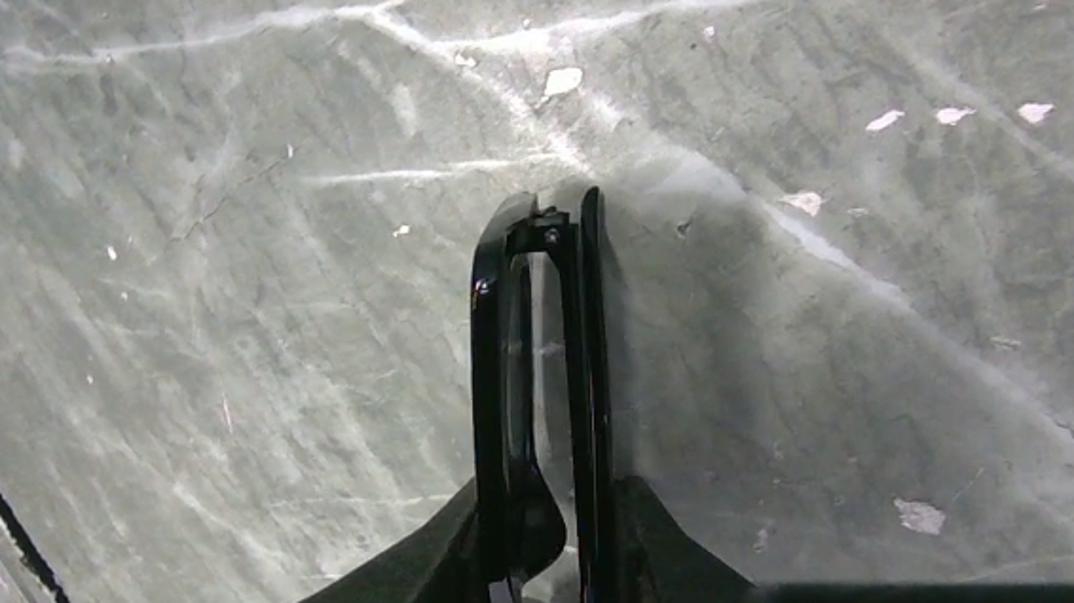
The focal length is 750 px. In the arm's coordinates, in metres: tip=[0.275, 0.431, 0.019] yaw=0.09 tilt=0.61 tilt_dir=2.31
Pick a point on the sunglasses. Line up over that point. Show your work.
Sunglasses: pixel (534, 383)
Spot straight below the gripper: (577, 478)
Error right in the picture: about -0.008 m
Error up in the picture: about 0.021 m
Picture right, in the arm's axes = (cos(yaw), sin(yaw)) = (cos(0.09), sin(0.09)) = (0.996, 0.090)
Picture up, in the arm's axes = (-sin(yaw), cos(yaw)) = (-0.090, 0.996)
Move = error right * picture right + error up * picture up = -0.008 * (0.996, 0.090) + 0.021 * (-0.090, 0.996) = (-0.010, 0.020) m
New position = tip + move = (0.275, 0.431) + (-0.010, 0.020) = (0.265, 0.451) m
Distance to move = sqrt((-0.010)^2 + 0.020^2) = 0.022 m
Already lined up (within 0.02 m)? 0.022 >= 0.02, so no
